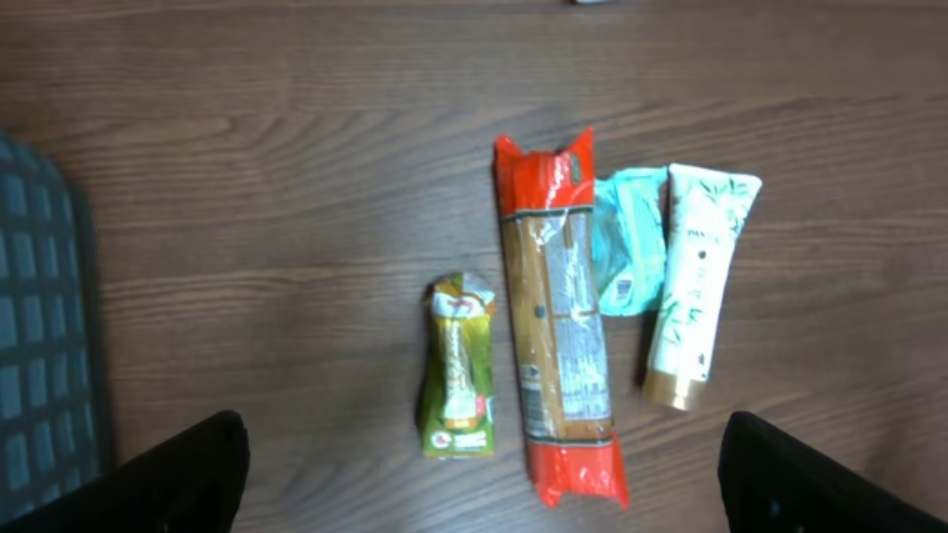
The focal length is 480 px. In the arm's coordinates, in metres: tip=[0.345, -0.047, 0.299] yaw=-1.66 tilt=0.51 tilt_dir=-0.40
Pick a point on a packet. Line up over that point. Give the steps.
Packet: at (544, 179)
Spot straight below the gripper: (410, 319)
Offset right in the picture: about 0.098 m
Offset up in the picture: about 0.110 m
Picture right, in the arm's axes = (cos(yaw), sin(yaw)) = (cos(-1.66), sin(-1.66)) = (-0.089, -0.996)
Picture up, in the arm's axes = (-sin(yaw), cos(yaw)) = (0.996, -0.089)
Move = offset right * picture right + offset up * picture up = 0.098 * (-0.089, -0.996) + 0.110 * (0.996, -0.089) = (0.101, -0.107) m
Goal = tip + move = (0.345, -0.047) + (0.101, -0.107) = (0.446, -0.154) m
Distance to move = sqrt(0.101^2 + (-0.107)^2) = 0.147 m
Lined up before moving (within 0.02 m)? 0.147 >= 0.02, so no
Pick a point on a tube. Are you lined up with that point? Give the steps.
Tube: at (713, 194)
Spot straight below the gripper: (410, 319)
Offset right in the picture: about 0.256 m
Offset up in the picture: about 0.109 m
Picture right, in the arm's axes = (cos(yaw), sin(yaw)) = (cos(-1.66), sin(-1.66)) = (-0.089, -0.996)
Picture up, in the arm's axes = (-sin(yaw), cos(yaw)) = (0.996, -0.089)
Move = offset right * picture right + offset up * picture up = 0.256 * (-0.089, -0.996) + 0.109 * (0.996, -0.089) = (0.086, -0.265) m
Goal = tip + move = (0.345, -0.047) + (0.086, -0.265) = (0.431, -0.312) m
Distance to move = sqrt(0.086^2 + (-0.265)^2) = 0.279 m
Lined up (within 0.02 m)? 0.279 >= 0.02, so no
